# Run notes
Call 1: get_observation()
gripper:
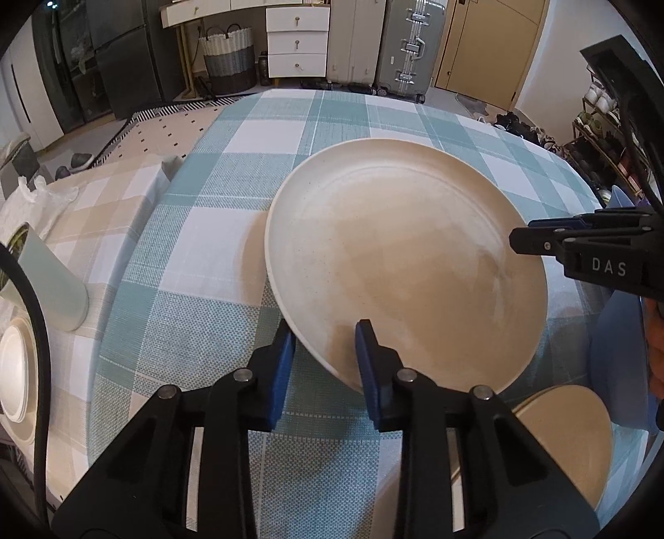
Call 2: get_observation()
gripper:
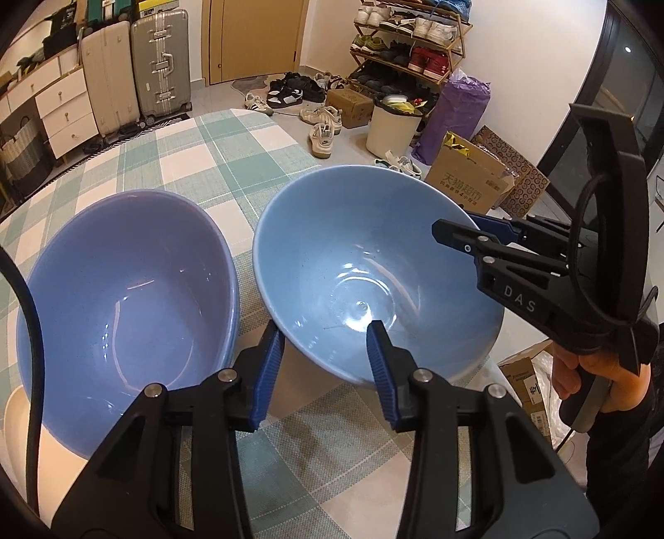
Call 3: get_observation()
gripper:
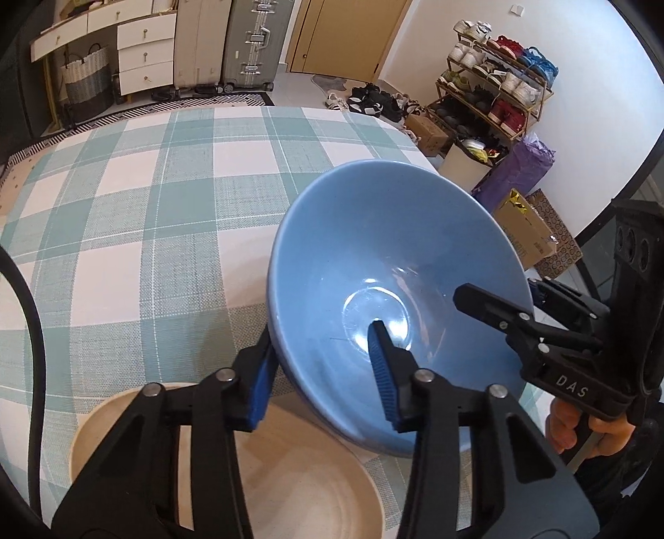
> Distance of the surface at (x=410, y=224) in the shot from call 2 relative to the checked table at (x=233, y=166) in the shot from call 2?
I'd say 10.0 inches.
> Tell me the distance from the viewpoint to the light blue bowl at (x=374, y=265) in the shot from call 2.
Looks like 7.8 inches.
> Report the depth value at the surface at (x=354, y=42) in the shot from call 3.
67.6 inches or so.
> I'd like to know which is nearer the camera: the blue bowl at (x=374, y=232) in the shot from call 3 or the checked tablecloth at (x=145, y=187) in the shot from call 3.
It's the blue bowl.
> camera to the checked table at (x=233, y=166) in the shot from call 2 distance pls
Its depth is about 12.6 inches.
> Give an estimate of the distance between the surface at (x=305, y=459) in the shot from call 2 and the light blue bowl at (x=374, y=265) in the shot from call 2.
Best guess: 6.4 inches.
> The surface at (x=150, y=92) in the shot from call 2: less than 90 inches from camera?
yes
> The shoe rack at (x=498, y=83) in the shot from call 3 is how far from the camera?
The depth is 39.3 inches.
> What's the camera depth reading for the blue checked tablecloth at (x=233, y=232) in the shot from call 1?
About 7.1 inches from the camera.
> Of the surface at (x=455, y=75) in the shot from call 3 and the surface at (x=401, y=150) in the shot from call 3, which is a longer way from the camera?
the surface at (x=455, y=75) in the shot from call 3
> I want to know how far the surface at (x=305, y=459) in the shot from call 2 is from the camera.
About 5.7 inches from the camera.
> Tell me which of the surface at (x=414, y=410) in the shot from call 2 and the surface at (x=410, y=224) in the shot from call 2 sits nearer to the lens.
The surface at (x=414, y=410) in the shot from call 2 is in front.
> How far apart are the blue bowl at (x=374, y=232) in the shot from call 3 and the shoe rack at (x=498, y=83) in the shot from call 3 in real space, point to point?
The distance is about 67.1 inches.
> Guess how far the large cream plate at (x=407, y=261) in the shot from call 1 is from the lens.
It's 6.2 inches away.
